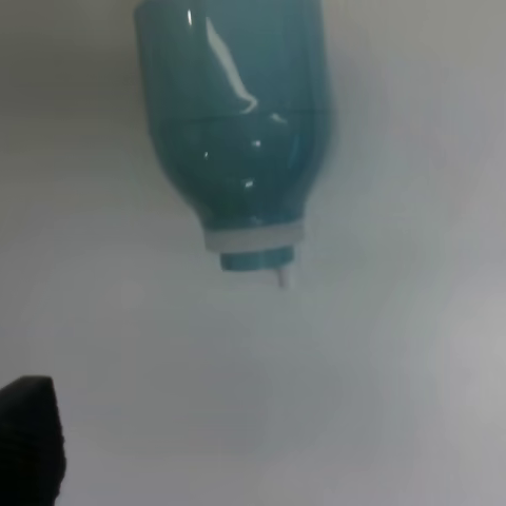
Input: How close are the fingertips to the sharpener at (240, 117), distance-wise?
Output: About 0.10 metres straight-line.
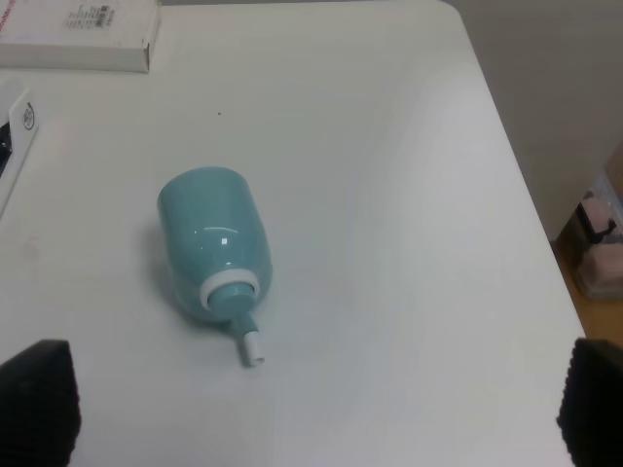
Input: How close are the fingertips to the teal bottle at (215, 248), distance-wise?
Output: About 0.23 metres straight-line.
